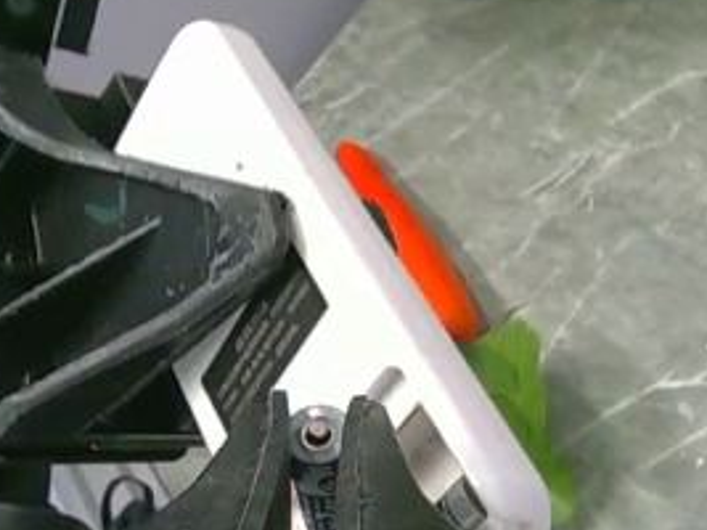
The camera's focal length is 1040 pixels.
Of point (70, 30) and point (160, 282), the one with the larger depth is point (70, 30).
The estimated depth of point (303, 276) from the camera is eighteen centimetres.
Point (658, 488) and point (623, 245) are twelve centimetres apart.
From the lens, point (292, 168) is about nineteen centimetres away.
